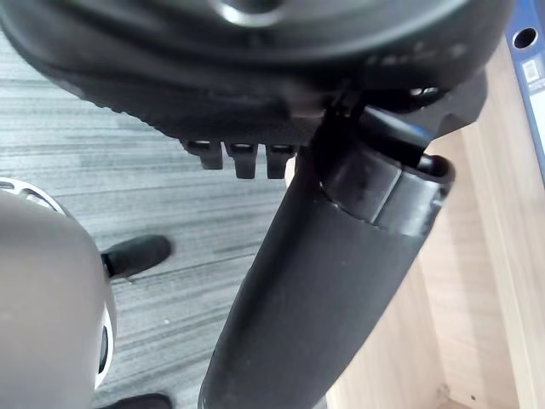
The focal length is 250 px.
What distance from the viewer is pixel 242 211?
2.081 ft

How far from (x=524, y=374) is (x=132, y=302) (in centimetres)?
61.7

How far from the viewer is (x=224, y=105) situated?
0.172 ft

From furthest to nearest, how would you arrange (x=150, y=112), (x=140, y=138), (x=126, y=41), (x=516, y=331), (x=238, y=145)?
(x=140, y=138) → (x=516, y=331) → (x=238, y=145) → (x=150, y=112) → (x=126, y=41)

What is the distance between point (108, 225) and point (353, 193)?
1.962ft

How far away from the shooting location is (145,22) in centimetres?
3.4

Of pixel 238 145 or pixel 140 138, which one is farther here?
pixel 140 138

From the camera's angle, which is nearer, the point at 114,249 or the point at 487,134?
the point at 487,134

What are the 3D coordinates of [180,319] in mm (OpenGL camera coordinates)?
(-216, -217, -549)

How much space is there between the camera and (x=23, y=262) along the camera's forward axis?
5.64 inches

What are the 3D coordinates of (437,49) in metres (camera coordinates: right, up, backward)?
(0.023, 0.025, -0.038)

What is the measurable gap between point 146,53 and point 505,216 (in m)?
0.36

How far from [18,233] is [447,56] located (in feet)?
0.69

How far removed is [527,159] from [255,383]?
42.1cm

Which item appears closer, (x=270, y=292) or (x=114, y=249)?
(x=270, y=292)

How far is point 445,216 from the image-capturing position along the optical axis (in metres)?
0.65

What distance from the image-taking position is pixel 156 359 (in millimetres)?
523

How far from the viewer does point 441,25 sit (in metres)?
0.04

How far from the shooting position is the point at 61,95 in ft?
1.70

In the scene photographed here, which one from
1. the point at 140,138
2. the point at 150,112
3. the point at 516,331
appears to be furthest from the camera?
the point at 140,138

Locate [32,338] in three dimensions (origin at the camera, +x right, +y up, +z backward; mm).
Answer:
(-132, -64, -134)

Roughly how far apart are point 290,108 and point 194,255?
571 mm

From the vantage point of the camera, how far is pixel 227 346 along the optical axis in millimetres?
64
